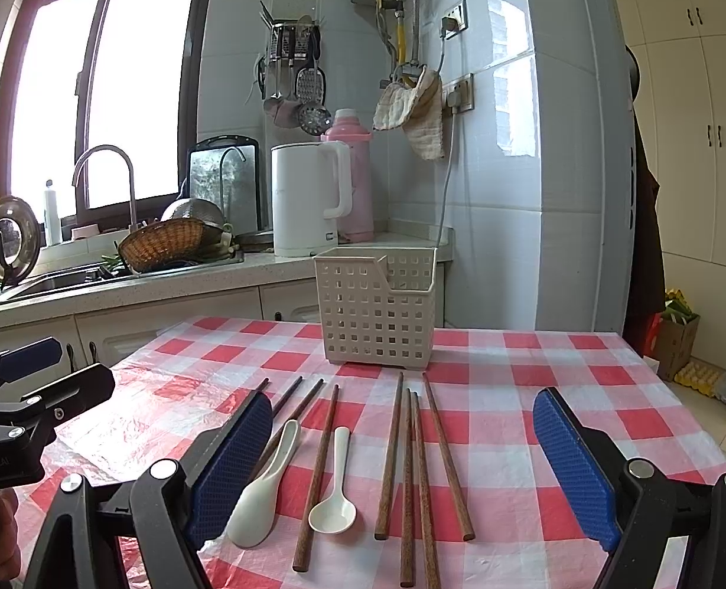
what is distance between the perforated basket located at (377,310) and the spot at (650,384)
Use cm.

37.3 centimeters.

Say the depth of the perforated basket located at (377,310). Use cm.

45.1 centimeters.

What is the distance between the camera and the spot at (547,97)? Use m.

0.519 meters.

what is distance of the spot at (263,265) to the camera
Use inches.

28.4 inches.

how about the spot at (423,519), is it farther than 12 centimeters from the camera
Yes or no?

Yes.

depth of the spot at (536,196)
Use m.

0.572 meters.

